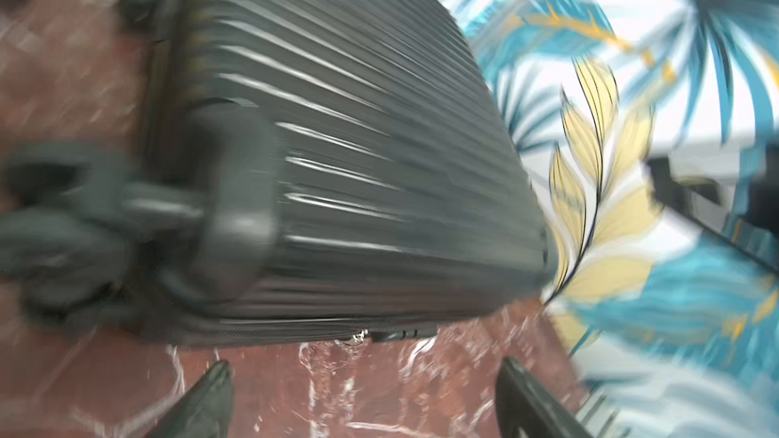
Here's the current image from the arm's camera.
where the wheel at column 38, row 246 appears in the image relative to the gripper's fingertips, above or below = above
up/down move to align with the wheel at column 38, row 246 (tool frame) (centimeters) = up: 1.2
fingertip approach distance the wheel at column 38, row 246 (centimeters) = 3.7
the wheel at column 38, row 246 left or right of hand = left
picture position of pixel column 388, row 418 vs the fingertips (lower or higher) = lower
